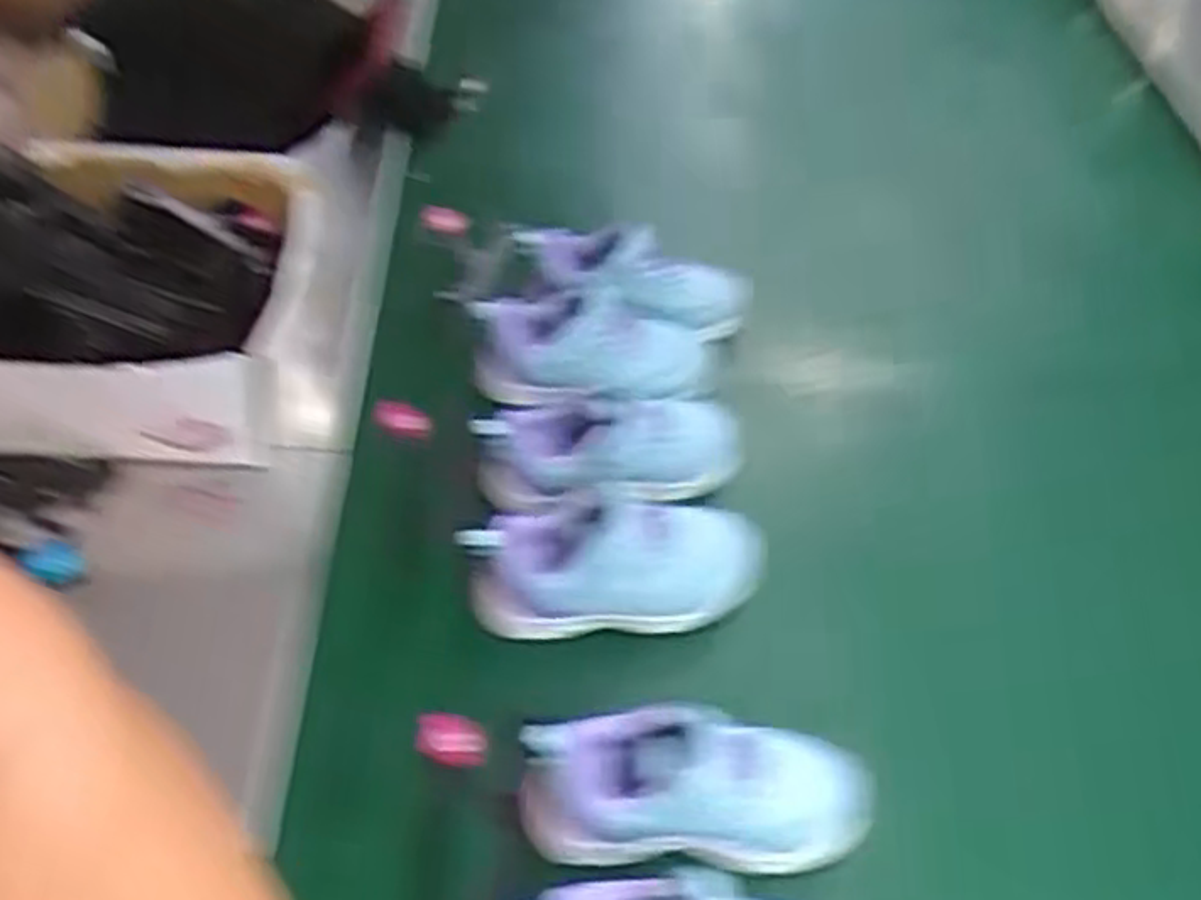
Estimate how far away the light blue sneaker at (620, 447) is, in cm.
68.6
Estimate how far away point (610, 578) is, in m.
0.594
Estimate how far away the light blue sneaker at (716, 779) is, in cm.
53.5
